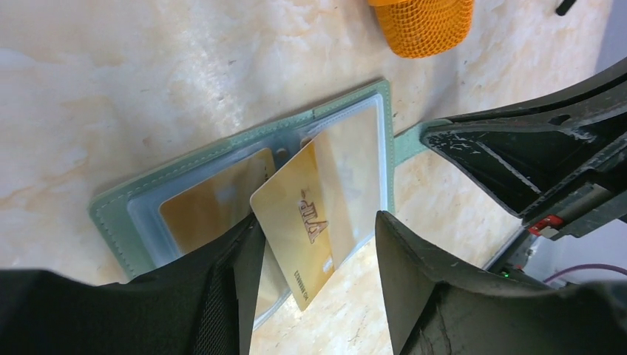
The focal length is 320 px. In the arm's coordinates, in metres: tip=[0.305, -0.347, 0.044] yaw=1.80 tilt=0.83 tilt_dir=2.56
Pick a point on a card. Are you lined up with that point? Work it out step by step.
Card: pixel (296, 229)
Spot straight below the gripper: (303, 210)
Error right in the picture ≈ -0.005 m
Error up in the picture ≈ -0.009 m
Picture right, in the arm's axes = (cos(yaw), sin(yaw)) = (cos(1.80), sin(1.80)) = (-0.227, 0.974)
Picture up, in the arm's axes = (-sin(yaw), cos(yaw)) = (-0.974, -0.227)
Move = error right * picture right + error up * picture up = -0.005 * (-0.227, 0.974) + (-0.009) * (-0.974, -0.227) = (0.010, -0.003) m
New position = tip + move = (0.305, -0.347) + (0.010, -0.003) = (0.315, -0.350) m
Distance to move = sqrt(0.010^2 + (-0.003)^2) = 0.010 m
Lined up (within 0.02 m)? 0.010 < 0.02, so yes
